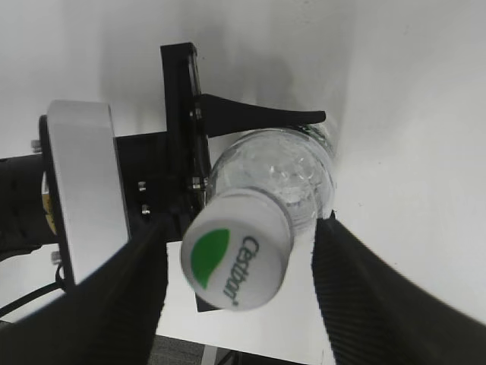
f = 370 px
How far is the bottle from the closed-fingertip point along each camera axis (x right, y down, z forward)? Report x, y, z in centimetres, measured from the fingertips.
(1.5, -2.0, 3.8)
